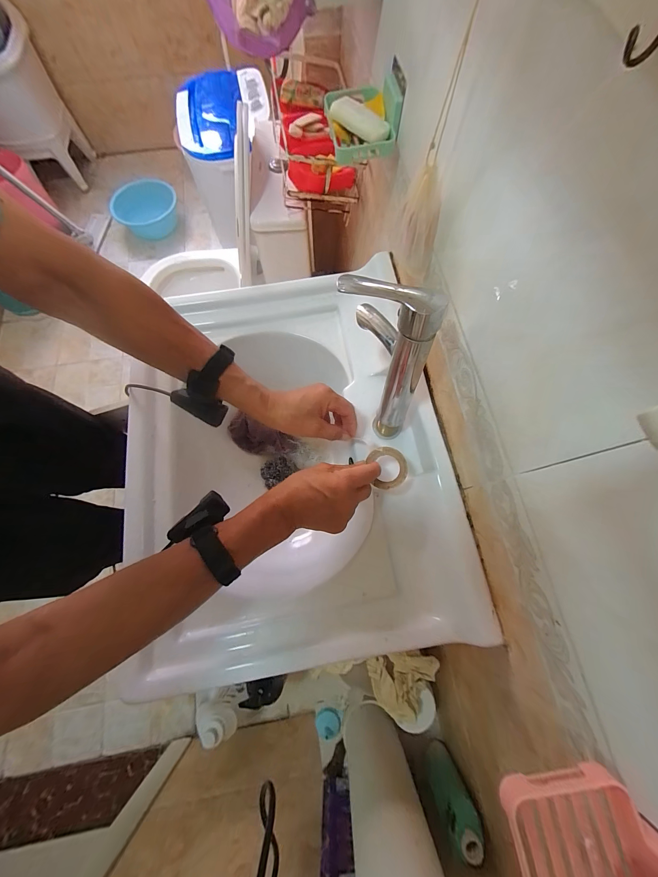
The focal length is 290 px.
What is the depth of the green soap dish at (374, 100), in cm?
40.8
